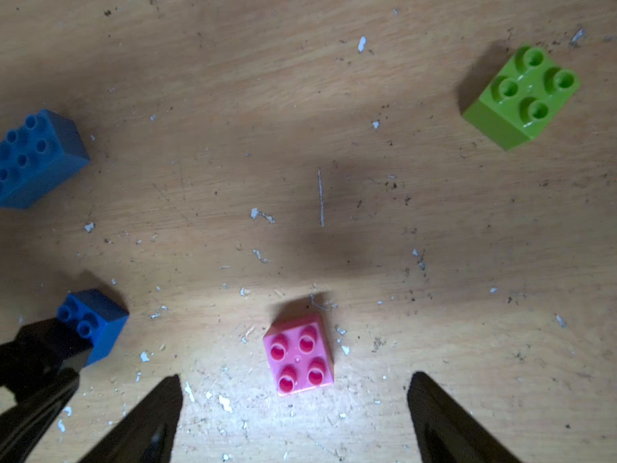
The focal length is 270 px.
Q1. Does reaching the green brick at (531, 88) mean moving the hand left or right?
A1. Right

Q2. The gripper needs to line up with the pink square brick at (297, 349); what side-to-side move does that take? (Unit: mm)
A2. Right 5 mm

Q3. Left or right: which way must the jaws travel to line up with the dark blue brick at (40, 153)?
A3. Left

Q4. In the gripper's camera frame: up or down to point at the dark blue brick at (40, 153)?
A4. Up

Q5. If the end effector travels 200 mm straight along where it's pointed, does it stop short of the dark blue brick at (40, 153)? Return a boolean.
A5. False

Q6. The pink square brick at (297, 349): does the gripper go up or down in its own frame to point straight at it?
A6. Down

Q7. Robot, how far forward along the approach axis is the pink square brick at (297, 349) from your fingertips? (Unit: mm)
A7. ~40 mm

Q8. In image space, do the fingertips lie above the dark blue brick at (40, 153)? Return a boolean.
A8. False

